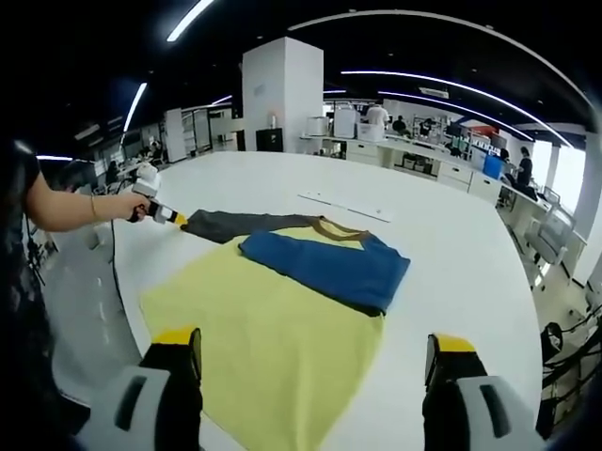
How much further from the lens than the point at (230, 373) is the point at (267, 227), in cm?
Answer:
27.4 cm.
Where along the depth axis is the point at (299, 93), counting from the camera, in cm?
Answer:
244.2 cm.
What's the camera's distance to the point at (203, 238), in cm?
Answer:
42.8 cm.
